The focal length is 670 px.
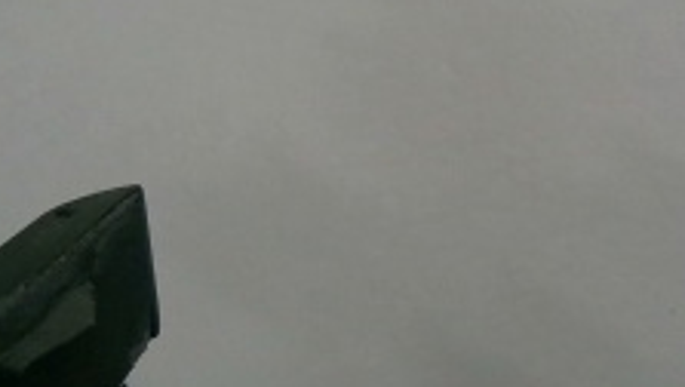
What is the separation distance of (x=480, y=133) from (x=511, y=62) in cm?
2.6

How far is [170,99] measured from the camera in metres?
0.201

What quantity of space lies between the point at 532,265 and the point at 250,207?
76 mm

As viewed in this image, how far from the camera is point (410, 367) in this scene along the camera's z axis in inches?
6.34

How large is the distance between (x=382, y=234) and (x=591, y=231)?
0.055 m

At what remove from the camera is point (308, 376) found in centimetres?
16.3

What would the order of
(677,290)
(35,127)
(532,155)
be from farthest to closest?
(35,127)
(532,155)
(677,290)

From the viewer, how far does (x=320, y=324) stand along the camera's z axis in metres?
0.168

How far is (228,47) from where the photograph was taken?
20.7 cm

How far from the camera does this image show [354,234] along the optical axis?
0.581ft

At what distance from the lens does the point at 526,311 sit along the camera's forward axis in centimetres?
16.3

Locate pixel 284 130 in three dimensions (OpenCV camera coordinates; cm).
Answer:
(-1.6, -1.8, 19.3)

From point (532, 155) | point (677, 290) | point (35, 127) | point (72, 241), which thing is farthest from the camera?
point (35, 127)

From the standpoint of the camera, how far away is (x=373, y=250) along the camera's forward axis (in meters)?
0.175

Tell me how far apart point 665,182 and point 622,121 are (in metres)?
0.021

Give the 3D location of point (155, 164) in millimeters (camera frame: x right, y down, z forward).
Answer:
(-52, -8, 192)

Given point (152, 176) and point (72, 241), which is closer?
point (72, 241)

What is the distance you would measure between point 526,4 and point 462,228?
79 mm

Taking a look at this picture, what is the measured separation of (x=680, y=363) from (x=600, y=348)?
0.019 m

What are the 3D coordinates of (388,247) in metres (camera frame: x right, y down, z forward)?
(0.012, 0.014, 0.175)

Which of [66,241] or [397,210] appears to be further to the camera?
[397,210]

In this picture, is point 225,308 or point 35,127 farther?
point 35,127

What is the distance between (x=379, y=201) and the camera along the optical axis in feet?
0.592
